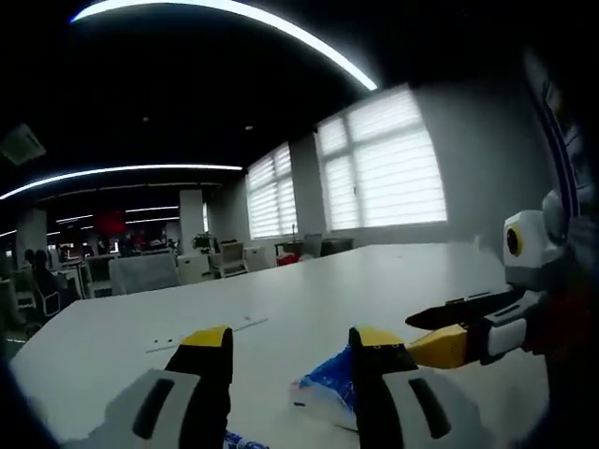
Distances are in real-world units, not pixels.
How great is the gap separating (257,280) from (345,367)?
0.734 meters

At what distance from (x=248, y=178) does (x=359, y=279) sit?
4.320 meters

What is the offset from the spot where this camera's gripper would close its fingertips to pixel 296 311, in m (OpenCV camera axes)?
(0.001, 0.142, 0.358)

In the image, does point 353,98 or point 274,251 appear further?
point 274,251

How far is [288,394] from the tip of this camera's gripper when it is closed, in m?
0.163

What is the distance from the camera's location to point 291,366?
25.3 centimetres

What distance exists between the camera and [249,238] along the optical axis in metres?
4.627

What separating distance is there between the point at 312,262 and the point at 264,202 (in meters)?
3.046

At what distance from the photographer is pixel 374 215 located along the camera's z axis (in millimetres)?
2286

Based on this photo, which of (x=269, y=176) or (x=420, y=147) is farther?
(x=269, y=176)

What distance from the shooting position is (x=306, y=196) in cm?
306.9

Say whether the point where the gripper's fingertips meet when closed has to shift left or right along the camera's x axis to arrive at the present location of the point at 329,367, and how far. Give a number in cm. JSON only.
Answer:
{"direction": "right", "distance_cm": 3.7}

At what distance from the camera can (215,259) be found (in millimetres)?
3050

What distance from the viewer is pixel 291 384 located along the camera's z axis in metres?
0.209

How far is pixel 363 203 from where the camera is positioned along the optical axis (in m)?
2.385

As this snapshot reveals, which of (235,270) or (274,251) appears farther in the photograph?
(274,251)

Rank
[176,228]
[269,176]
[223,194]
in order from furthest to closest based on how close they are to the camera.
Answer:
[223,194], [176,228], [269,176]

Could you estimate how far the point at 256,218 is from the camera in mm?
4309

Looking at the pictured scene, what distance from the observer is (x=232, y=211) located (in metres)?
5.195

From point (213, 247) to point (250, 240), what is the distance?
1279 millimetres

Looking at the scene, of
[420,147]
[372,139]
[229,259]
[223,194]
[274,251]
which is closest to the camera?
[420,147]

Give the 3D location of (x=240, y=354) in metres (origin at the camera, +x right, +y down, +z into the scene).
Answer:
(-0.099, 0.207, 0.292)

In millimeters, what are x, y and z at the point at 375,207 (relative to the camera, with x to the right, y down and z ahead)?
(959, -345, 2263)

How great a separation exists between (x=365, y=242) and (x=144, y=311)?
2379mm

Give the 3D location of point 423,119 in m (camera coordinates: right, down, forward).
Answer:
(1.441, -1.324, 1.620)

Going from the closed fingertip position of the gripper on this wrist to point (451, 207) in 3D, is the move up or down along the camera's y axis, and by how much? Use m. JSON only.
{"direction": "up", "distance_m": 0.345}

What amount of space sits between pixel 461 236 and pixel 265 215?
3.473 metres
